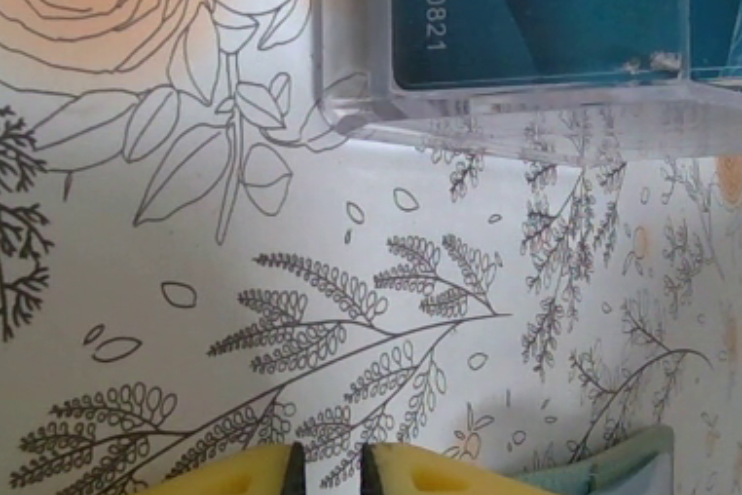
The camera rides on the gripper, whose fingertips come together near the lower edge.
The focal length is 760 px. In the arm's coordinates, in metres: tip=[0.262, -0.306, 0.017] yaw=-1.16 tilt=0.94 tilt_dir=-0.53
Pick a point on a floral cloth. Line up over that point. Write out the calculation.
Floral cloth: at (41, 244)
Going straight down, the gripper lands at: (265, 457)
Error right in the picture ≈ -0.032 m
Error up in the picture ≈ 0.029 m
Picture right, in the arm's axes = (cos(yaw), sin(yaw)) = (cos(-1.16), sin(-1.16)) = (0.399, -0.917)
Picture up, in the arm's axes = (-sin(yaw), cos(yaw)) = (0.917, 0.399)
Move = error right × picture right + error up × picture up = -0.032 × (0.399, -0.917) + 0.029 × (0.917, 0.399) = (0.014, 0.041) m
New position = tip + move = (0.262, -0.306) + (0.014, 0.041) = (0.276, -0.265) m
Length of the move = √(0.014² + 0.041²) = 0.043 m
Lined up already (within 0.02 m)? 0.043 ≥ 0.02, so no
